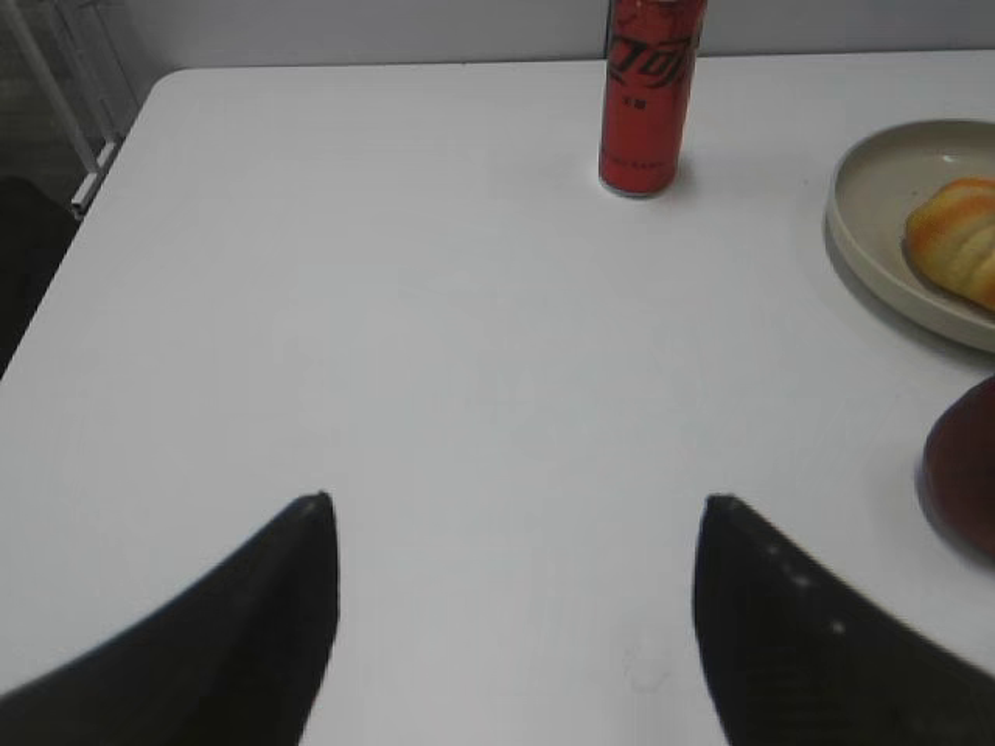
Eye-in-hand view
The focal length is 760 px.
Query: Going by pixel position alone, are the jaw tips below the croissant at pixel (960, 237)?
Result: Yes.
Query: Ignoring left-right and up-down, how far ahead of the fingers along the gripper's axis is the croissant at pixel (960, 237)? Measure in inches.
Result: Approx. 13.5 inches.
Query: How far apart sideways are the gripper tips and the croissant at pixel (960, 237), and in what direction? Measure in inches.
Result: Around 10.3 inches to the right.
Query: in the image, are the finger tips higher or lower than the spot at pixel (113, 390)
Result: In the image, the finger tips appear lower than the spot at pixel (113, 390).
